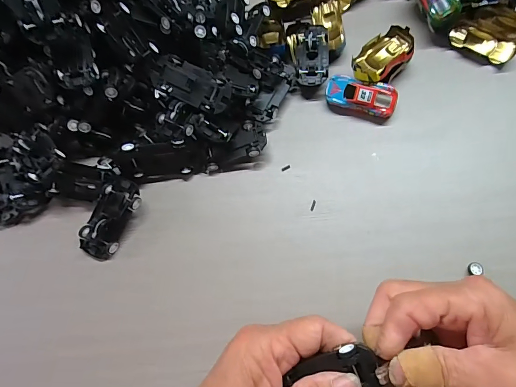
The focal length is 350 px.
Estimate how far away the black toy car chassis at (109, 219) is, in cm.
27.8
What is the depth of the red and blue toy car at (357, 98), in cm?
31.0
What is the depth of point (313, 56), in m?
0.314
